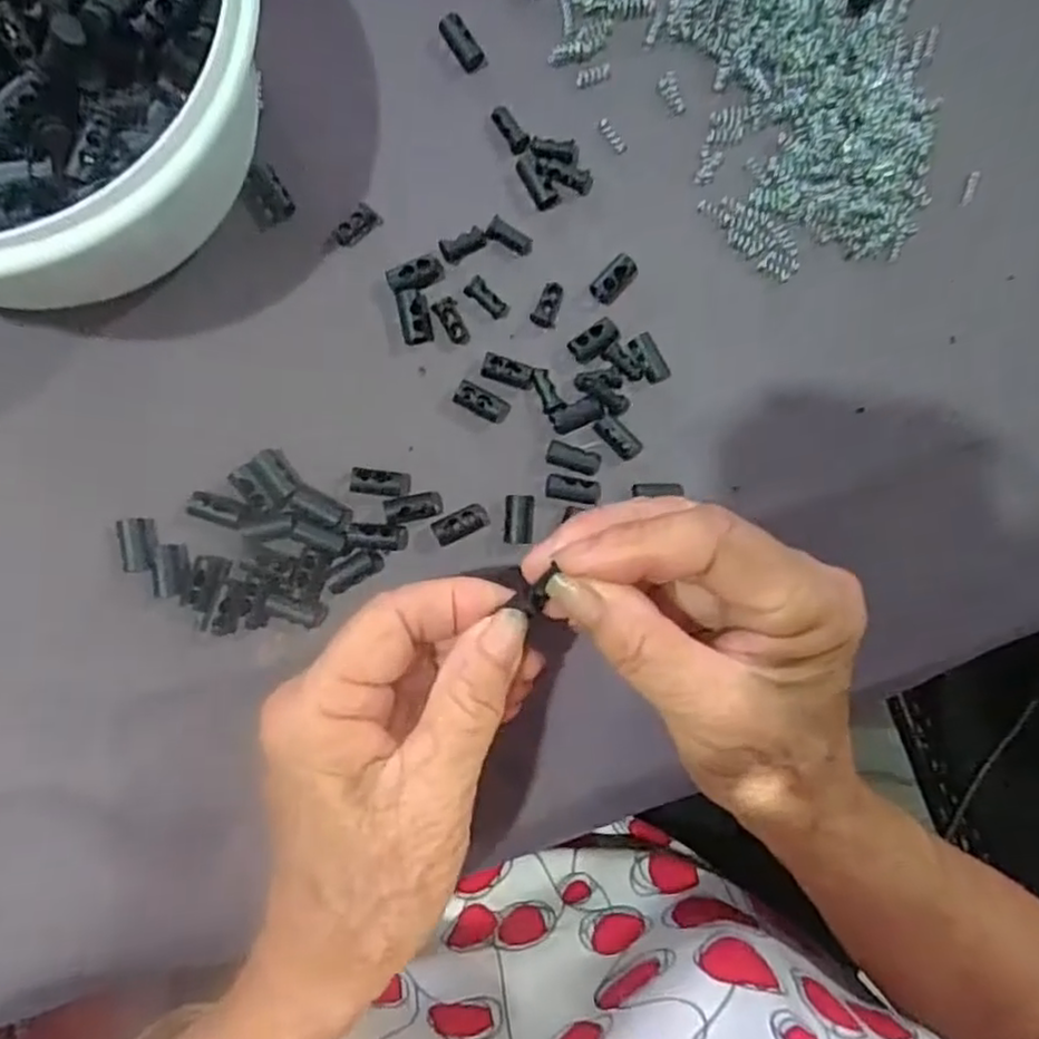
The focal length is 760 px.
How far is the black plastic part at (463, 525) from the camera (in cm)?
27.8
